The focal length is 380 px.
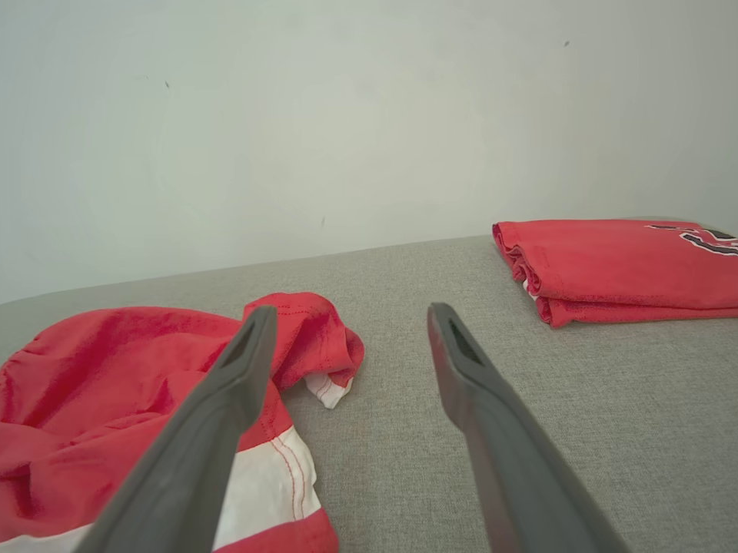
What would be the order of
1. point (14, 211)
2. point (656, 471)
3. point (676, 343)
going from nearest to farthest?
1. point (656, 471)
2. point (676, 343)
3. point (14, 211)

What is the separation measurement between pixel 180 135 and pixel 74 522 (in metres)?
0.59

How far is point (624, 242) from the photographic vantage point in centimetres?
33.8

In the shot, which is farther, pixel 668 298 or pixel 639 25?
pixel 639 25

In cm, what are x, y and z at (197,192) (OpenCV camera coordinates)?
(-29.2, -14.3, 65.1)

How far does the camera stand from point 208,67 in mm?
575

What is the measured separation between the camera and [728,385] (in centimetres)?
21.9

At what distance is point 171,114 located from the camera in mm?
605

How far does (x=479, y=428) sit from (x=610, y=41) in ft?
2.13

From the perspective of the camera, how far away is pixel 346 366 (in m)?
0.24

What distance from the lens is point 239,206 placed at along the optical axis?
656mm

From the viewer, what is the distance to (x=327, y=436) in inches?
8.79

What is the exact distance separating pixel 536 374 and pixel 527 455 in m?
0.20

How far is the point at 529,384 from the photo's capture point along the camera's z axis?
0.786 ft

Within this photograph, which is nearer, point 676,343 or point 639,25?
point 676,343

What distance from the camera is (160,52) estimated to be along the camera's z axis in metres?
0.57

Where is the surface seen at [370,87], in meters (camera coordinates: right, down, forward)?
(0.002, -0.275, 0.573)

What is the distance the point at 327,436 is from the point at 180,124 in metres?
0.58

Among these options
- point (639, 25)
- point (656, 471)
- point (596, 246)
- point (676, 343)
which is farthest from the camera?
point (639, 25)

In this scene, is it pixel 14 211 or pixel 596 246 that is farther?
pixel 14 211

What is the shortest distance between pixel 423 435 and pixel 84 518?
178 mm

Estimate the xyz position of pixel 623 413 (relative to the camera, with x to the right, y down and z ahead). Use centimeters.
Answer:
(14.7, 7.9, 21.2)

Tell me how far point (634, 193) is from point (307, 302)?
0.59 metres
